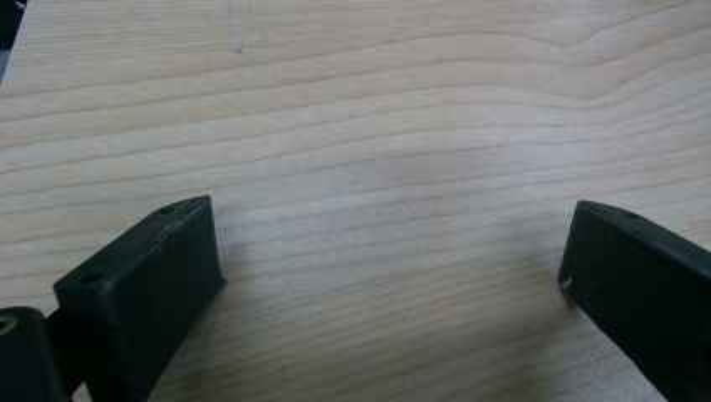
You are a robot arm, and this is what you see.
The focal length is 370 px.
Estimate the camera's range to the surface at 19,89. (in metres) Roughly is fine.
Approx. 0.12 metres.
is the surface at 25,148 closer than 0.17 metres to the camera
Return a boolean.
True
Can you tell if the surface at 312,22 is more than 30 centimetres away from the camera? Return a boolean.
False
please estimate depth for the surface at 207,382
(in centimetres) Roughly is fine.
Approx. 9 centimetres.
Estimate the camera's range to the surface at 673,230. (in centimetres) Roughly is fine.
Approx. 10 centimetres.
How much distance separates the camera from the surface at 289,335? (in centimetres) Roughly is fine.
Approx. 9 centimetres.
